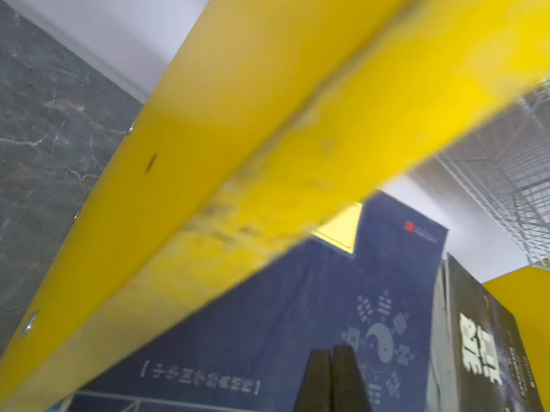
Checking: how far is pixel (429,223) from my camera right now in inches?
8.7
Judging by depth only, is pixel (488,403) nearer to the viewer than pixel (84,70)?
Yep
So how far away from us is pixel (543,324) in this picture in inches?
15.5
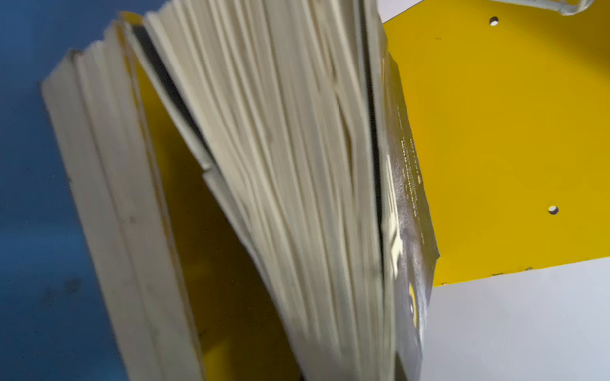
Checking: how far is pixel (601,298) from my camera right now in inches?
18.1
Judging by depth only, is pixel (153,52) nearer to the viewer than pixel (506,93)?
Yep
So how far away from us is pixel (177,116) in this picture in inches?
2.6
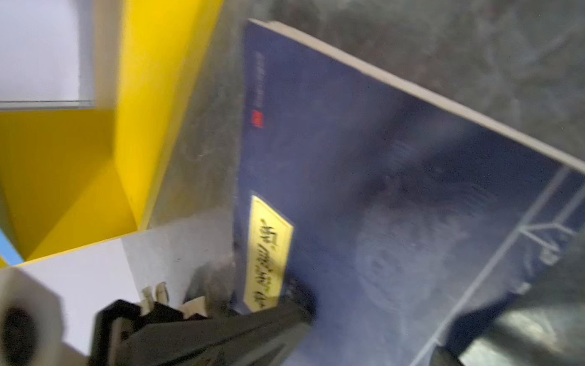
Checking: how far is pixel (422,153) from my camera right now in inches?
3.4
Judging by depth only, is pixel (408,35) nearer to the viewer than pixel (576,327)?
Nope
So how far away from us is pixel (219,11) in this picture in inches?
7.0
